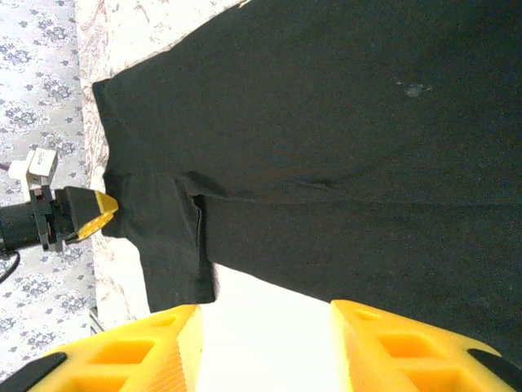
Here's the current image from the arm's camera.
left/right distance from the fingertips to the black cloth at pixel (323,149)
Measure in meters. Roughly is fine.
I'd say 0.04 m to the right.
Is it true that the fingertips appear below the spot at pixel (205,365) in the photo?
No.
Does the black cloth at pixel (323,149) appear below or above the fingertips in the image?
The black cloth at pixel (323,149) appears above the fingertips in the image.
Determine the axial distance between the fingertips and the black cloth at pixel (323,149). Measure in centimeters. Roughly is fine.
Still 14 cm.
